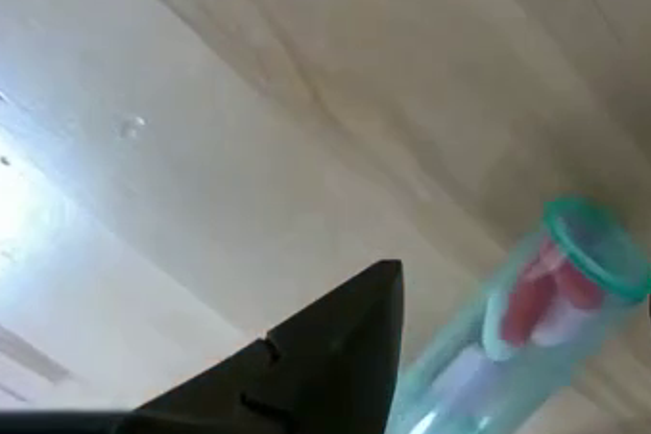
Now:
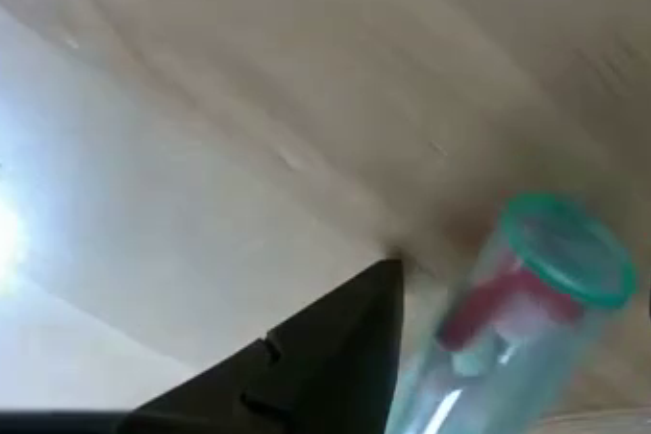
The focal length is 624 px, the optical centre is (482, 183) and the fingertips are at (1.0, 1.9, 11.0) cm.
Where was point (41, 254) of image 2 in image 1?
[171, 241]
